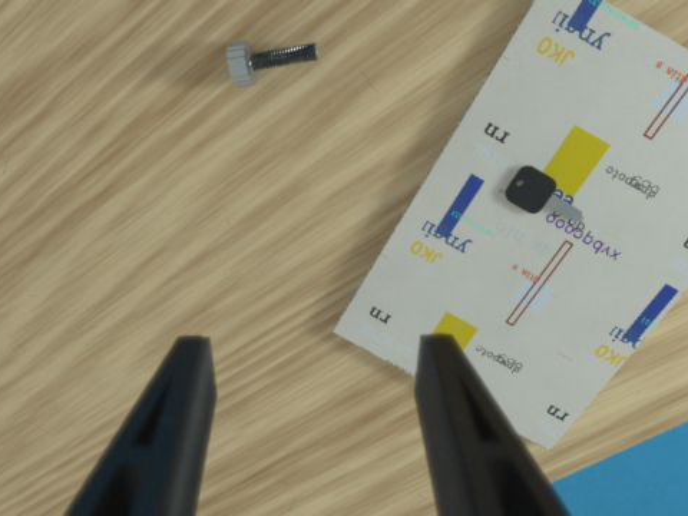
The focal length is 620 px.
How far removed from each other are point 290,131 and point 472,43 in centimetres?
11.1

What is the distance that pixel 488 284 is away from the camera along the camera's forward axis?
0.364 meters

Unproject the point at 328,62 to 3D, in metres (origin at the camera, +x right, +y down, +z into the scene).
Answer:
(-0.008, -0.109, 0.342)

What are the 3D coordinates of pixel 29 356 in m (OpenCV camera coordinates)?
(-0.223, 0.070, 0.429)

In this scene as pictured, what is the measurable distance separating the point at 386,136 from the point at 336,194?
0.147 feet

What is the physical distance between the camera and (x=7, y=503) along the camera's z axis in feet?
1.569

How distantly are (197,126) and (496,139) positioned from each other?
0.565ft

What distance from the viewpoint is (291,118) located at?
1.161 ft

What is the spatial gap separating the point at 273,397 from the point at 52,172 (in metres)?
0.204

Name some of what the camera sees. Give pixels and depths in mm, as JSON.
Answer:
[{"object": "key", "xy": [538, 194], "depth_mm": 341}, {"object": "book", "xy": [609, 156], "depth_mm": 333}, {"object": "bolt", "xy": [261, 60], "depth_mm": 329}]

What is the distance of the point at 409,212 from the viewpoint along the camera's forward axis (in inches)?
13.99

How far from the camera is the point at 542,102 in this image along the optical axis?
0.328 metres

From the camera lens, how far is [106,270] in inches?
15.74

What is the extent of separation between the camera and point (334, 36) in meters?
0.337

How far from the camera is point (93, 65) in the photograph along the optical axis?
0.356 m
